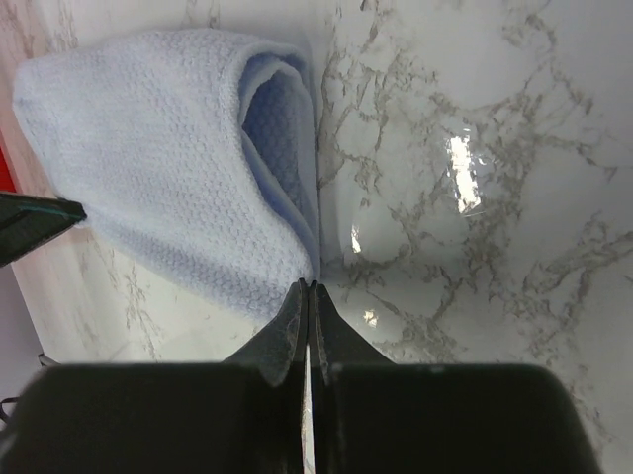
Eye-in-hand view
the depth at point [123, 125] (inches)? ~7.8 inches
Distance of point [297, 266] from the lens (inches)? ~5.9 inches
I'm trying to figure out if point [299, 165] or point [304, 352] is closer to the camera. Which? point [304, 352]
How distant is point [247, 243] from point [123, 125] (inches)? ~3.9 inches
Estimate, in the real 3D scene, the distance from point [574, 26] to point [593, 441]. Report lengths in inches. ~4.2 inches
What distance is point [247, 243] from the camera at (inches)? ~6.4 inches
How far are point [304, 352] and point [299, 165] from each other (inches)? ~3.1 inches
